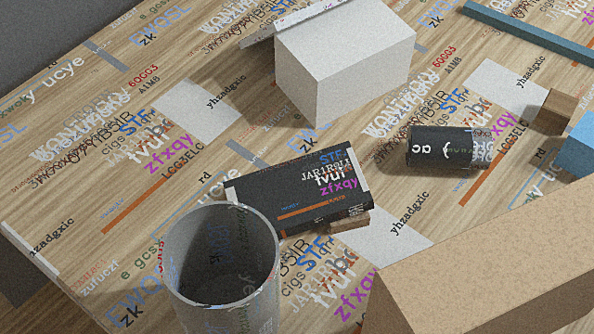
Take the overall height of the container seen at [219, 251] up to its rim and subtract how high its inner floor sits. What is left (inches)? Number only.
4
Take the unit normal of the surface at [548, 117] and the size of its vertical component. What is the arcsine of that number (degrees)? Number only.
0
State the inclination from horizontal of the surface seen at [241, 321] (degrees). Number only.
90
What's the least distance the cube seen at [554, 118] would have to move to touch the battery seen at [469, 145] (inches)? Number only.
2
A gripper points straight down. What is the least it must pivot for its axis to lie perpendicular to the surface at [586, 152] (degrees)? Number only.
90
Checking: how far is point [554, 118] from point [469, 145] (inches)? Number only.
3
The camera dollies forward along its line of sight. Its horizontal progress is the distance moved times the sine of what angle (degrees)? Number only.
35
